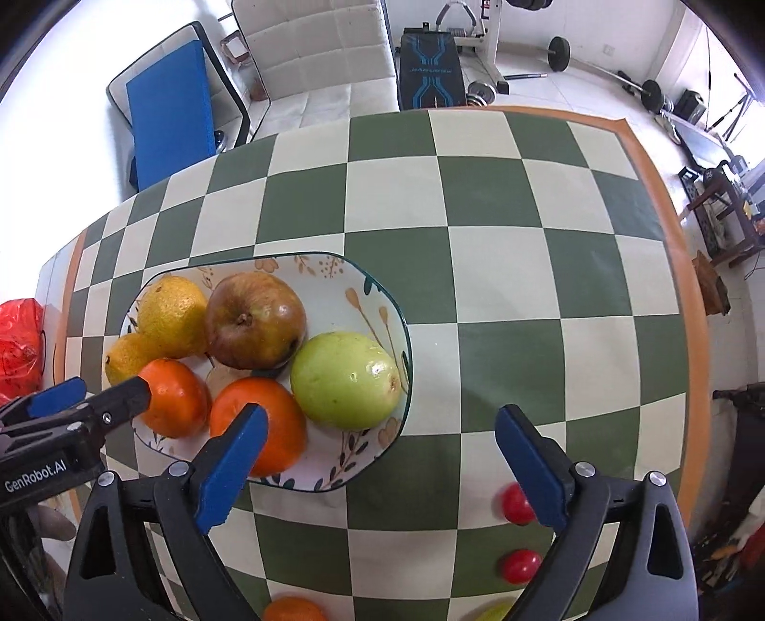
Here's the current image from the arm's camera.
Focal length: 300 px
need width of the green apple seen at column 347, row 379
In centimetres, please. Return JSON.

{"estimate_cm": 6.0}

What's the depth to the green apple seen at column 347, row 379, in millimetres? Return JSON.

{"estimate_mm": 141}

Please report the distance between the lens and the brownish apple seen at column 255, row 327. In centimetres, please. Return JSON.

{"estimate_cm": 14.8}

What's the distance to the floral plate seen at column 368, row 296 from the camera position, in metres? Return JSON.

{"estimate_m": 0.184}

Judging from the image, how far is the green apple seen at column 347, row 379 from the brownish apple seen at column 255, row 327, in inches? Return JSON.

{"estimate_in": 2.2}

